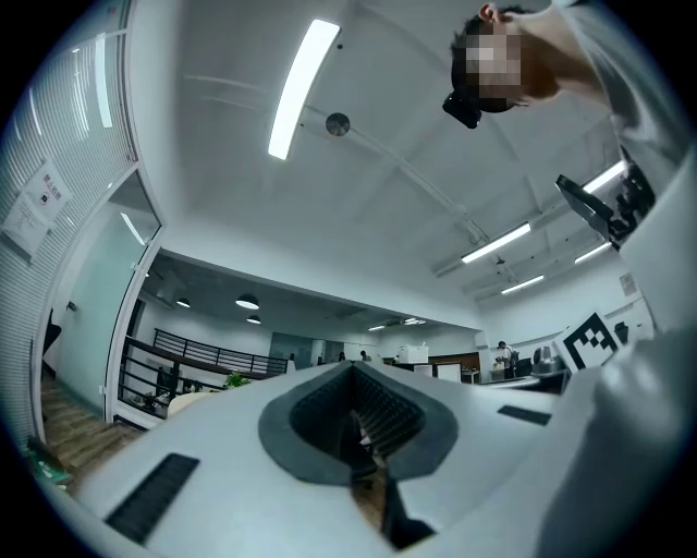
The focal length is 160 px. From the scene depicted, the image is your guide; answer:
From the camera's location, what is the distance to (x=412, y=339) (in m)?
6.931

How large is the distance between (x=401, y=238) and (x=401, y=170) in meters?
1.557

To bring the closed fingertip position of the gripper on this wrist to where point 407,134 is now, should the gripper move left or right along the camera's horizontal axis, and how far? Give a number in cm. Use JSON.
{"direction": "right", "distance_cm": 81.2}

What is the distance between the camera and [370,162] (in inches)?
84.08

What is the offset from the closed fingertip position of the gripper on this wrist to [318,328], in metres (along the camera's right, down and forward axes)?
(-1.345, 2.217, 7.122)

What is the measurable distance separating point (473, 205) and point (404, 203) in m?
1.369

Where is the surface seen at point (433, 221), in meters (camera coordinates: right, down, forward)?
(1.703, -1.134, 2.917)

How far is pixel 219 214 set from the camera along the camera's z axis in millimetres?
1980

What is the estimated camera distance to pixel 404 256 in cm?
371.2

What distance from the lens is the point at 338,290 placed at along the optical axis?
249.8cm

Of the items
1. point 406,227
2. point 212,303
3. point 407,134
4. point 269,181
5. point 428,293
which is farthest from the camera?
point 212,303

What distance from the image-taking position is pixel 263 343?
6.355m

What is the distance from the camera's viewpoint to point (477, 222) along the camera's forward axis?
9.189 ft

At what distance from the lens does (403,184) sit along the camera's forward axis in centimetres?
239.6

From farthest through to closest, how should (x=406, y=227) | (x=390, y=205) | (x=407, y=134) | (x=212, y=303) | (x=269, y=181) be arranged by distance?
(x=212, y=303), (x=406, y=227), (x=390, y=205), (x=269, y=181), (x=407, y=134)

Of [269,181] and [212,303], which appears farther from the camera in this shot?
[212,303]

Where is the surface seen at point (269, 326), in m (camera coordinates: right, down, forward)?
(-3.252, 1.974, 6.280)

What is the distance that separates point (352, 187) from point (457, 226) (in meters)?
2.242

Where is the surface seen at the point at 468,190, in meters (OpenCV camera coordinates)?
(2.121, -1.561, 2.270)

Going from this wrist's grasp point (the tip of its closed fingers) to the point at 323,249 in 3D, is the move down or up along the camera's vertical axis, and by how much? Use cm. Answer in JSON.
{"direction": "up", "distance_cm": 55.5}

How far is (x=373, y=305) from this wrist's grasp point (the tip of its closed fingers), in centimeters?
266.5

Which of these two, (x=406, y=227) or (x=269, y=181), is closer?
(x=269, y=181)

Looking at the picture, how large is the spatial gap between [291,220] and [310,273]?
987 mm

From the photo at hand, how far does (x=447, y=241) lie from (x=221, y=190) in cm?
450.6

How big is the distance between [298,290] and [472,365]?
669.5 cm

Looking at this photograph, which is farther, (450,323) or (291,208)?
(450,323)

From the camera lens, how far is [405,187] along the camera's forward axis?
2.445 m
